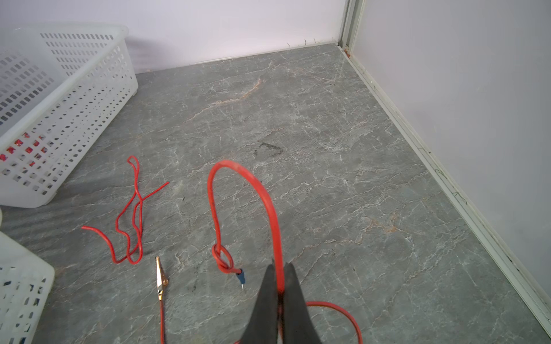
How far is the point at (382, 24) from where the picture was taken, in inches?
16.4 inches.

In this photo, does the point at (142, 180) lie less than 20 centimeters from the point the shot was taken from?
No.

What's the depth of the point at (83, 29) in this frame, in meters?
0.373 meters.

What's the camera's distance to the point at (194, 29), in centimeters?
45.9 centimeters.

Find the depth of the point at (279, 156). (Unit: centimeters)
32.0 centimeters.

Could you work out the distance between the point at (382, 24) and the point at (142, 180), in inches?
21.5 inches.

